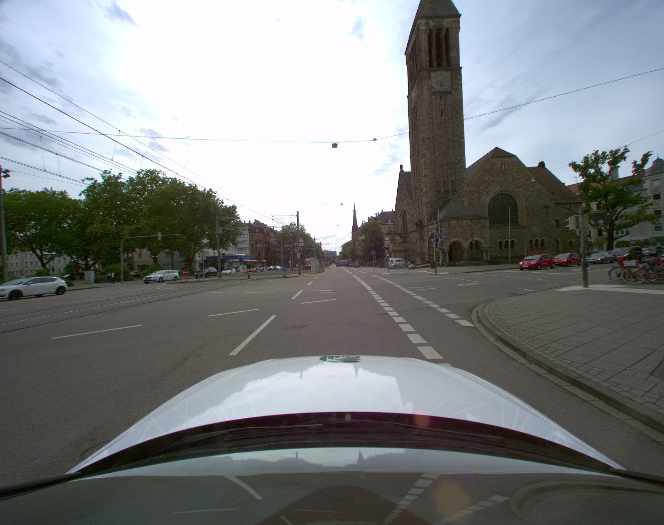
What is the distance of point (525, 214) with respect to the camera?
43.0m

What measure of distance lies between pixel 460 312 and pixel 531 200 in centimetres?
4871

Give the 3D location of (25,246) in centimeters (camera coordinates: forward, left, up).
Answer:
(5729, 7182, 318)

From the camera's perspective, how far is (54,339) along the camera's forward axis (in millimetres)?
5315

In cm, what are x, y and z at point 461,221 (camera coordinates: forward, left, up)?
(3568, -1798, 565)

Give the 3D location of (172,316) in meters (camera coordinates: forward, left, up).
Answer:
(7.36, 4.86, -1.61)

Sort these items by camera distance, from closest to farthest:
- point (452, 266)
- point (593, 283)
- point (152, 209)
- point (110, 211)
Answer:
point (593, 283), point (452, 266), point (152, 209), point (110, 211)

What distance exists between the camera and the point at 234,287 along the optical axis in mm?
16300

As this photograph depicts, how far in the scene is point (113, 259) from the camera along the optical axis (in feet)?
200

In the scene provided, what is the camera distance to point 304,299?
9758mm

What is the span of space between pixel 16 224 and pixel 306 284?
62.4 m

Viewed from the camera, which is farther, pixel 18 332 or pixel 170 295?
pixel 170 295

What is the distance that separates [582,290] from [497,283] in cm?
371

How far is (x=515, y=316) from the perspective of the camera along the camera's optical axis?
5708 mm

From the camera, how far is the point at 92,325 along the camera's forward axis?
650cm

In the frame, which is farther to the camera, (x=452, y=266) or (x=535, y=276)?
(x=452, y=266)

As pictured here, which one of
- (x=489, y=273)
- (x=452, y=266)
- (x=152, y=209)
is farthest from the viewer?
(x=152, y=209)

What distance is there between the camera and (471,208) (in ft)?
122

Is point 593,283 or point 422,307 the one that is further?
point 593,283

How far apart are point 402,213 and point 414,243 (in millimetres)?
11649

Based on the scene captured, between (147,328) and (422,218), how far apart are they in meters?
43.0

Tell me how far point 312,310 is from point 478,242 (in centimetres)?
3624

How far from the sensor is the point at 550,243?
141 feet
